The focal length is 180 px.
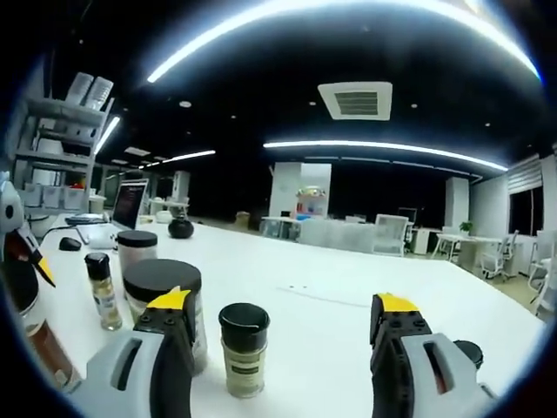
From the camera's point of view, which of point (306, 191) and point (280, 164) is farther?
point (280, 164)

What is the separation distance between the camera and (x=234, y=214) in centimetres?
521.4

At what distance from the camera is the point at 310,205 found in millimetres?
4110

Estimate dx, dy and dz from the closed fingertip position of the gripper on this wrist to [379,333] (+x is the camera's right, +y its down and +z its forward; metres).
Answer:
(0.038, 0.007, -0.060)

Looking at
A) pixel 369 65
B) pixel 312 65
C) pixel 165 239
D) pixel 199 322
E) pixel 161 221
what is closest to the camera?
pixel 199 322

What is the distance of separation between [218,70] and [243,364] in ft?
8.682

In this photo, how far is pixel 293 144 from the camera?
399.3cm

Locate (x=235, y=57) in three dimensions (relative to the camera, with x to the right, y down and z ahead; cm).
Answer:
(-54.5, -177.3, 153.7)

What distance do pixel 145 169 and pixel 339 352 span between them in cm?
651.3

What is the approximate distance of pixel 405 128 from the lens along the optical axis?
2421 millimetres

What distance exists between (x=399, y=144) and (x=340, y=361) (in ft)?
13.255

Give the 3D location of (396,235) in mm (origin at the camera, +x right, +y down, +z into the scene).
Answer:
(1422, 313, 1964)

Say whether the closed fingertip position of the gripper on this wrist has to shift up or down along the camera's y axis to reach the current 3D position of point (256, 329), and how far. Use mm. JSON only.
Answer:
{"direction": "down", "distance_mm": 31}

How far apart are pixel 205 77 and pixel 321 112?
6.096 feet

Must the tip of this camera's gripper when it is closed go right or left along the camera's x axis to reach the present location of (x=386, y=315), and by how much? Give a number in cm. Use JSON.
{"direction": "right", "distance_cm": 4.2}

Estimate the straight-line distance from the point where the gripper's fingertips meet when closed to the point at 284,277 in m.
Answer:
0.388

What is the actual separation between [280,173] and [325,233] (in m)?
4.474

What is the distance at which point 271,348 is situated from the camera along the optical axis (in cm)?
19.9

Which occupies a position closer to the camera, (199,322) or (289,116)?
(199,322)

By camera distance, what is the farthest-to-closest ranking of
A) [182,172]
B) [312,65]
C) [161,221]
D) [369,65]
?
[182,172]
[312,65]
[369,65]
[161,221]

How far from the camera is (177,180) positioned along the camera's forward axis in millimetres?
4783

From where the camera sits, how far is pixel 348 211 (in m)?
4.503

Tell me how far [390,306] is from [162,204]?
561.4 cm

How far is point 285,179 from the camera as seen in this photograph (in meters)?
5.361

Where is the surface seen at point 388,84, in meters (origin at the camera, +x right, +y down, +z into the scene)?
(1.225, -1.458, 1.479)

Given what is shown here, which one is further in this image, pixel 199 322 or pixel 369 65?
pixel 369 65

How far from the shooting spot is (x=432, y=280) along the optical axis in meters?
0.431
